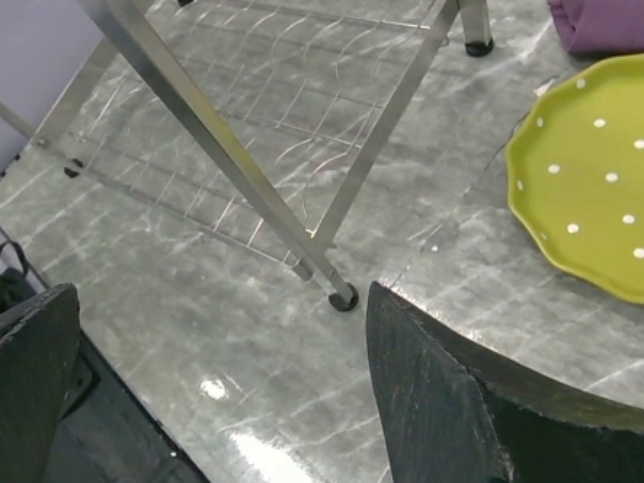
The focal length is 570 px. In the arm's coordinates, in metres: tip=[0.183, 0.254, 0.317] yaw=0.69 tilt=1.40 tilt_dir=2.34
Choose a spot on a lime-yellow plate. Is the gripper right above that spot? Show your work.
Lime-yellow plate: pixel (601, 152)
Spot straight below the gripper: (438, 453)
Offset right in the picture ≈ 0.150 m
Offset up in the picture ≈ 0.198 m
Picture right, in the arm's axes = (cos(yaw), sin(yaw)) = (cos(0.69), sin(0.69)) = (0.771, 0.637)
Picture up, in the arm's axes = (-sin(yaw), cos(yaw)) = (-0.637, 0.771)
Move = offset right × picture right + offset up × picture up = 0.150 × (0.771, 0.637) + 0.198 × (-0.637, 0.771) = (-0.010, 0.248) m
Target = tip + move = (0.183, 0.254) + (-0.010, 0.248) = (0.173, 0.502) m
Length of the move = √((-0.010)² + 0.248²) = 0.248 m
Lined up (within 0.02 m)? 0.248 ≥ 0.02, so no
